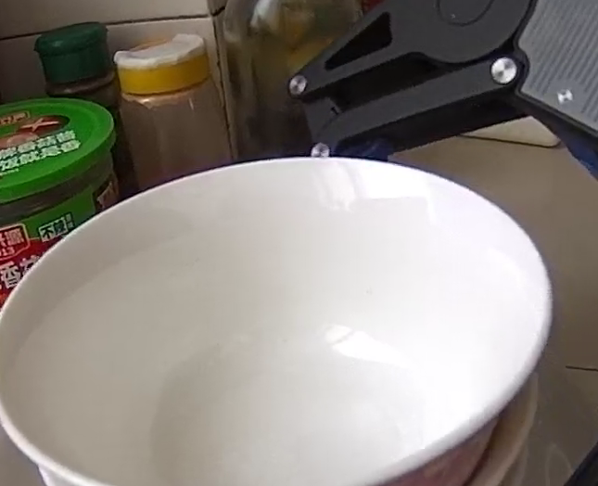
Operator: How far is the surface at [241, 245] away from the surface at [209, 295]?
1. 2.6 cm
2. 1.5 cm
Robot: 2
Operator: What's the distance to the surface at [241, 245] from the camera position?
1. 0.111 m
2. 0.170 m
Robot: 2
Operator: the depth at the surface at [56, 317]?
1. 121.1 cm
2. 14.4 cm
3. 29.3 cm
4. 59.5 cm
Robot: 2
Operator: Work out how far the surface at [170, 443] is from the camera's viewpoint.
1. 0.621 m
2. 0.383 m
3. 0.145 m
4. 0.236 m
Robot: 3
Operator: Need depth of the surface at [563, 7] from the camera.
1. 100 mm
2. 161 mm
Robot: 2
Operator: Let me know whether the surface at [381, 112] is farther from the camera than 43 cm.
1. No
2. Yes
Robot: 1
